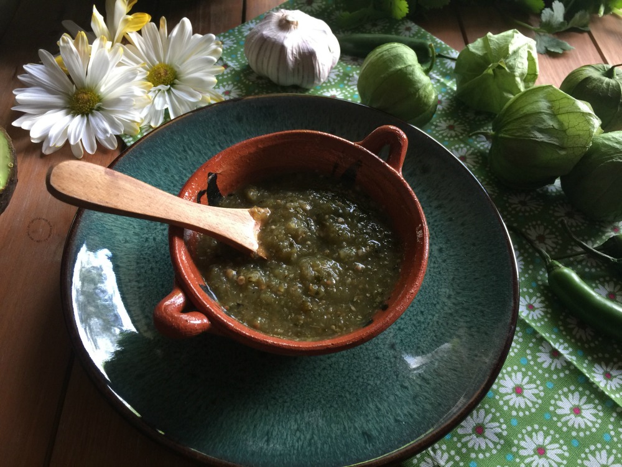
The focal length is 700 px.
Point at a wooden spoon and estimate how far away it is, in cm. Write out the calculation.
Location: (148, 203)
Opposite edges: (48, 174), (257, 233)
Span in the image = sqrt((257 - 48)^2 + (233 - 174)^2) = 217 px
Actual span ≈ 8.8 cm
Distance = focal length * actual span / span in the image = 700 * 8.8 / 217 = 28.4 cm
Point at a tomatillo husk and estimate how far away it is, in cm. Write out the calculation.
Location: (539, 137)
Opposite edges: (493, 172), (584, 102)
Span in the image = sqrt((584 - 493)^2 + (172 - 102)^2) = 115 px
Actual span ≈ 6.0 cm
Distance = focal length * actual span / span in the image = 700 * 6.0 / 115 = 36.5 cm
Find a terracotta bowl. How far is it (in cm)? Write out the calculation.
Location: (290, 159)
Opposite edges: (153, 314), (405, 154)
Span in the image = sqrt((405 - 153)^2 + (314 - 154)^2) = 299 px
Actual span ≈ 13.6 cm
Distance = focal length * actual span / span in the image = 700 * 13.6 / 299 = 31.8 cm
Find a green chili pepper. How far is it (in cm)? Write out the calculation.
Location: (376, 40)
Opposite edges: (338, 39), (454, 59)
Span in the image = sqrt((454 - 338)^2 + (59 - 39)^2) = 118 px
Actual span ≈ 7.6 cm
Distance = focal length * actual span / span in the image = 700 * 7.6 / 118 = 45.1 cm
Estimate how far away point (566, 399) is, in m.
0.32
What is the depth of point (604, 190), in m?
0.37
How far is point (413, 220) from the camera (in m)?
0.31
